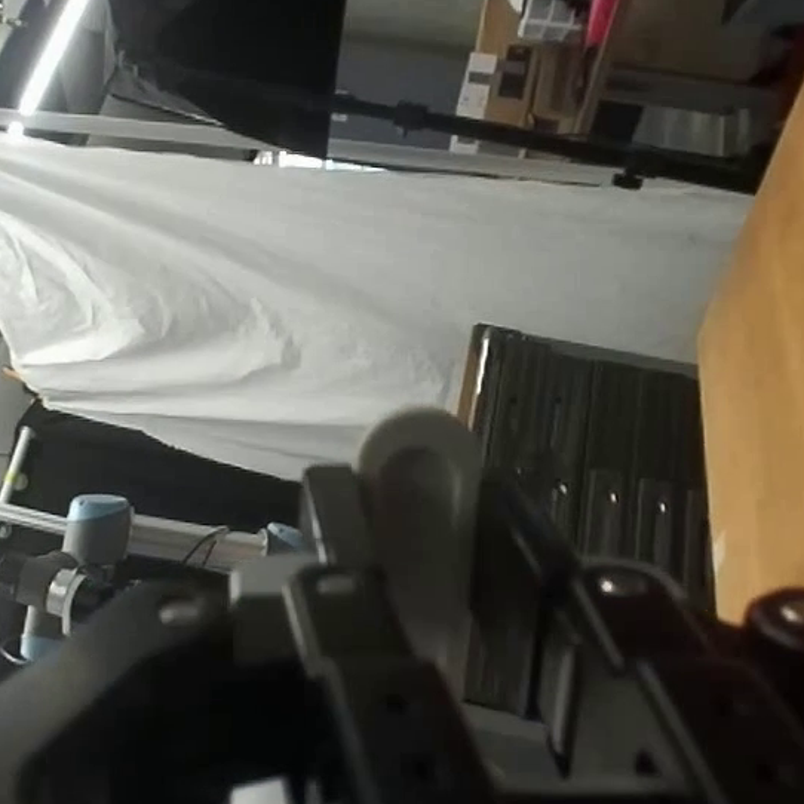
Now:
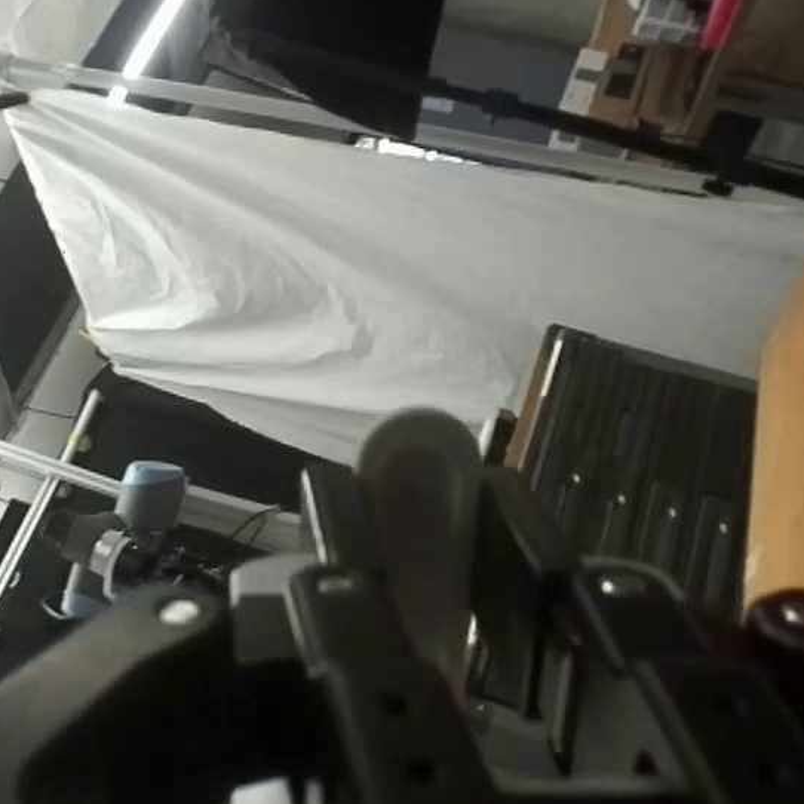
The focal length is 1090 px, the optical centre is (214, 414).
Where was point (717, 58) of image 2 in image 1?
[602, 54]
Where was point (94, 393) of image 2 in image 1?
[25, 430]
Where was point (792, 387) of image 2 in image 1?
[736, 374]
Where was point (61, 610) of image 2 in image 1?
[20, 655]
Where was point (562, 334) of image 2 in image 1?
[489, 333]
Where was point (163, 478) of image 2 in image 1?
[109, 510]
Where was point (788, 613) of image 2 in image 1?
on the gripper
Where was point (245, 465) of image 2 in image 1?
[188, 488]
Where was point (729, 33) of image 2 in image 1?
[610, 29]
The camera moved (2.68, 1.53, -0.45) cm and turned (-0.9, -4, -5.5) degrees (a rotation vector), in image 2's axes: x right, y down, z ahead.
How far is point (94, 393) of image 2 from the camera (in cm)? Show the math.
Same point in image 1: (25, 430)
Lens distortion: small
Corrected for the turn = (25, 430) rotated by (0.9, 4, 5.5) degrees = (103, 398)
Shift in x = 103 - 94 = 9 px, too small to triangulate
Depth ≈ 331.6 cm
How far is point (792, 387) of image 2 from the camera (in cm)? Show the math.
Same point in image 1: (736, 374)
Lens distortion: small
Corrected for the turn = (736, 374) rotated by (0.9, 4, 5.5) degrees = (835, 411)
Shift in x = 835 - 792 = 43 px
Pixels from centre = 835 - 214 = 621 px
Depth = (focal length × move right - pixels from centre × move ahead) / shift = (1090 × 2.68 - 621 × (-0.45)) / 43 = (2921.2 - (-279.45)) / 43 = 3200.65 / 43 = 74.4 cm
